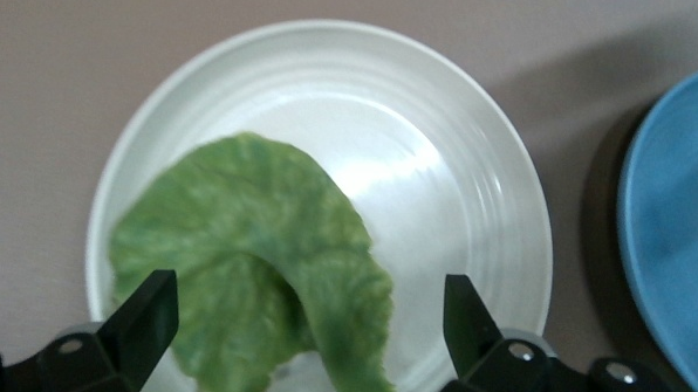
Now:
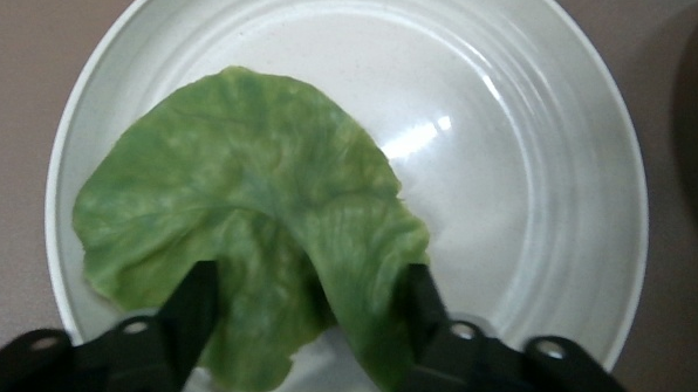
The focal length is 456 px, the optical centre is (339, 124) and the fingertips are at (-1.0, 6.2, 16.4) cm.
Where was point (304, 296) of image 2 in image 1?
[286, 327]
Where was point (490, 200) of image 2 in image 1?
[438, 259]
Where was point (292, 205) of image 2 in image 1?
[288, 254]
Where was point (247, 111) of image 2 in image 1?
[256, 172]
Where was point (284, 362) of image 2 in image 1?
[264, 378]
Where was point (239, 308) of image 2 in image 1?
[234, 334]
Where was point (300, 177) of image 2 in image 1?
[294, 231]
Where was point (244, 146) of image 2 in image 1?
[253, 203]
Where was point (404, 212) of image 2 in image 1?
[374, 265]
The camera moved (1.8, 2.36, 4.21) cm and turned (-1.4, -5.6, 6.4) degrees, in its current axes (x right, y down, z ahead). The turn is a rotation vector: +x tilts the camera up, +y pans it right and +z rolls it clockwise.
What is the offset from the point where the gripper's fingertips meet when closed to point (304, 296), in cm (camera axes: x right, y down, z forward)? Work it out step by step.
Match in image 1: (286, 327)
Lens distortion: small
Without the rotation = (286, 327) rotated by (1.4, 5.6, -6.4) degrees = (353, 315)
Parallax in x = 353 - 304 = 49 px
Pixels from centre = 353 - 339 = 14 px
Depth = (focal length * move right - pixels from centre * move ahead) / parallax = (456 * 1.8 - 14 * 4.21) / 49 = (820.8 - 58.94) / 49 = 761.86 / 49 = 15.5 cm
Right of the camera = (x - centre x) * depth / focal length = (304 - 339) * 15.5 / 456 = -1.2 cm
Down from the camera = (y - centre y) * depth / focal length = (296 - 124) * 15.5 / 456 = 5.8 cm
Offset = (right, down, depth) - fingertips = (-1.2, 5.8, 15.5) - (-1.0, 6.2, 16.4) = (-0.2, -0.4, -0.9) cm
If I closed now, would that point be between the fingertips? yes
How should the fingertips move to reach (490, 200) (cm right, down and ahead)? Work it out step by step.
Match in image 1: (438, 259)
Lens distortion: small
Without the rotation = (438, 259) rotated by (1.4, 5.6, -6.4) degrees = (499, 236)
Parallax in y = 236 - 200 = 36 px
Pixels from centre = 236 - 124 = 112 px
Depth = (focal length * move down - pixels from centre * move ahead) / parallax = (456 * 2.36 - 112 * 4.21) / 36 = (1076.16 - 471.52) / 36 = 604.64 / 36 = 16.8 cm
Right of the camera = (x - centre x) * depth / focal length = (490 - 339) * 16.8 / 456 = 5.6 cm
Down from the camera = (y - centre y) * depth / focal length = (200 - 124) * 16.8 / 456 = 2.8 cm
Offset = (right, down, depth) - fingertips = (5.6, 2.8, 16.8) - (-1.0, 6.2, 16.4) = (6.6, -3.4, 0.4) cm
If I closed now, would that point be between the fingertips? no
